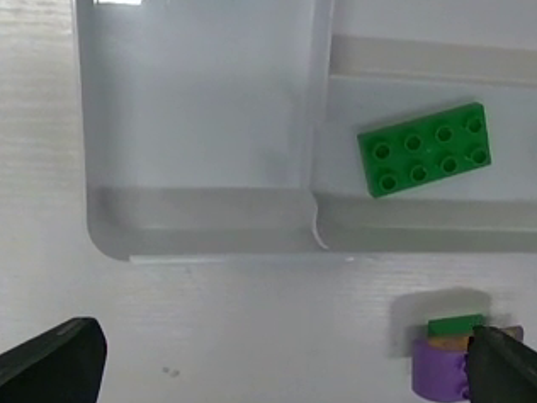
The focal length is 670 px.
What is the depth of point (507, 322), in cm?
39.4
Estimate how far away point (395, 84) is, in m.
0.325
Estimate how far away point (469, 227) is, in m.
0.362
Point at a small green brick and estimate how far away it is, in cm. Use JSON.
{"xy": [420, 152], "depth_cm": 33.0}
